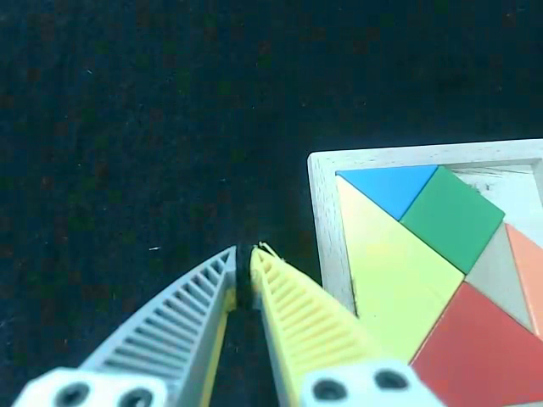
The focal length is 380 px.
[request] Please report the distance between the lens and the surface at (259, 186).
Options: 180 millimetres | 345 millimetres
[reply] 180 millimetres
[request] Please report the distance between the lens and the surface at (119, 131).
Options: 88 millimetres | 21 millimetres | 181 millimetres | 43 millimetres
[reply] 181 millimetres
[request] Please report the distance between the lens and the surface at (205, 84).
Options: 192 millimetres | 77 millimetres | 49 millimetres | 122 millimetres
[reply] 192 millimetres
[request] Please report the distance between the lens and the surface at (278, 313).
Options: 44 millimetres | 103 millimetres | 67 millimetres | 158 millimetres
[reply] 103 millimetres
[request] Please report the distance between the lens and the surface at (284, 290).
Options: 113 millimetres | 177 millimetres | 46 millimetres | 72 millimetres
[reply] 113 millimetres
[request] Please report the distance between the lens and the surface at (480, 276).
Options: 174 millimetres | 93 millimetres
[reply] 174 millimetres
